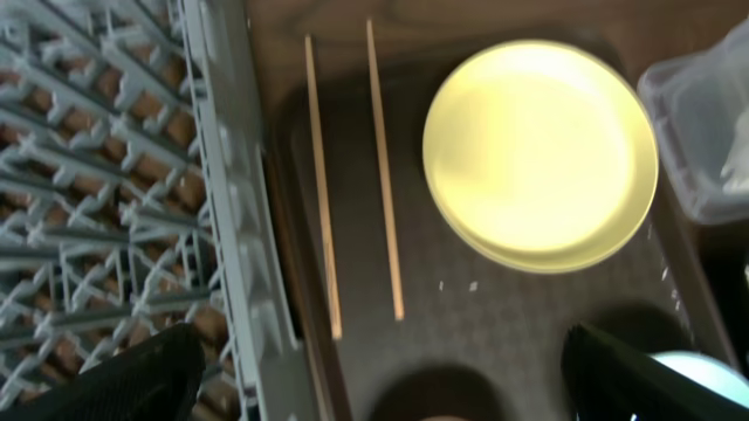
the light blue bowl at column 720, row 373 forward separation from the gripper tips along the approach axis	106 millimeters
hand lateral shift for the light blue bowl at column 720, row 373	right: 226 millimeters
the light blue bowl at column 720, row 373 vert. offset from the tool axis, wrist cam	down: 133 millimeters
